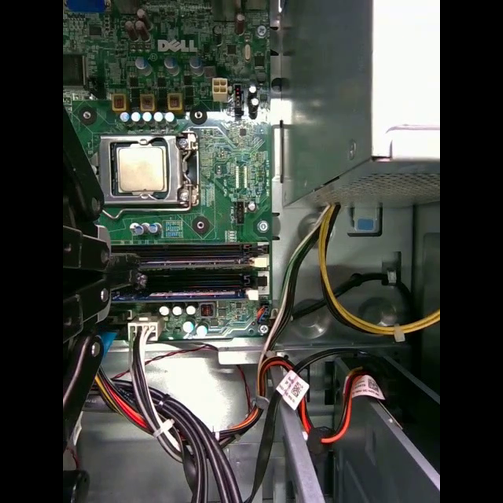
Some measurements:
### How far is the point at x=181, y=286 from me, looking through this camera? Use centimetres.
About 20.9 cm.

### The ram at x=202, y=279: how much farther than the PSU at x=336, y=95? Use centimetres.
About 10.7 cm.

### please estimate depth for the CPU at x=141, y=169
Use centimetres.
About 20.8 cm.

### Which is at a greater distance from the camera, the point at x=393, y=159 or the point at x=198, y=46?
The point at x=198, y=46.

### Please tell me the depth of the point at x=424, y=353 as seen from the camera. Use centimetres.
About 21.7 cm.

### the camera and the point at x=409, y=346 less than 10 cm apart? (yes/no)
No.

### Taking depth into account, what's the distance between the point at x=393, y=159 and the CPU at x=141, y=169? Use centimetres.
About 17.2 cm.

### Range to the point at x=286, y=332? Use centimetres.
About 23.3 cm.

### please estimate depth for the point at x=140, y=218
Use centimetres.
About 21.5 cm.

